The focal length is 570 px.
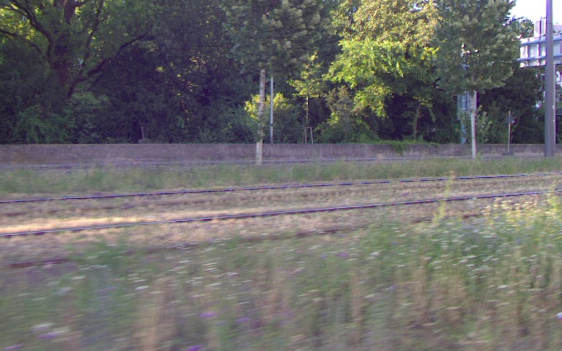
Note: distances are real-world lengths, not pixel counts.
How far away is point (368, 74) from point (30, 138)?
2050 cm

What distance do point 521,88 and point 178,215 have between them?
42.9m

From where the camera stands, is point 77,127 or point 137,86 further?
point 137,86

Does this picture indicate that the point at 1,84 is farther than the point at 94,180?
Yes

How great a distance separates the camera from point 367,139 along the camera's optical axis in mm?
34928

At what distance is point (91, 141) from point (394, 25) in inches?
988

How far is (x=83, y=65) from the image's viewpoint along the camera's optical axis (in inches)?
1142

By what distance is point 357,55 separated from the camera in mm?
37635

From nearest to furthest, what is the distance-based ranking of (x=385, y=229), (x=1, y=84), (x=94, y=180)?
(x=385, y=229), (x=94, y=180), (x=1, y=84)

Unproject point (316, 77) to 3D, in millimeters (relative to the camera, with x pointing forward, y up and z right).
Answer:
(38543, 6299, 2277)

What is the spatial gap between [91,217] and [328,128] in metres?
29.6

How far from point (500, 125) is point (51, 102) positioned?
33169 millimetres

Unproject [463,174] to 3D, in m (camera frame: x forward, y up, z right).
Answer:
(16.44, 0.08, 4.84)

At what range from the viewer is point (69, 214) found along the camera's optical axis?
7.72 m

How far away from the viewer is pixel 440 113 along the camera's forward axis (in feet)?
144

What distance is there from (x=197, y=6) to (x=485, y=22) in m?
14.8

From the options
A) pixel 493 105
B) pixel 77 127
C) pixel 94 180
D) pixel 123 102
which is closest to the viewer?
pixel 94 180

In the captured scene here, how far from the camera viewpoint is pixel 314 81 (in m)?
34.8

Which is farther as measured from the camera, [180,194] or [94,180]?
[94,180]

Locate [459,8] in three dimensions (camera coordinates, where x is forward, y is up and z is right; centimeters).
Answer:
(2276, 623, 678)

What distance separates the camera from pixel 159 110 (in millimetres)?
28162

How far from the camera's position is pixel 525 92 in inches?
1829

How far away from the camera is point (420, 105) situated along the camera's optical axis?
4693 cm
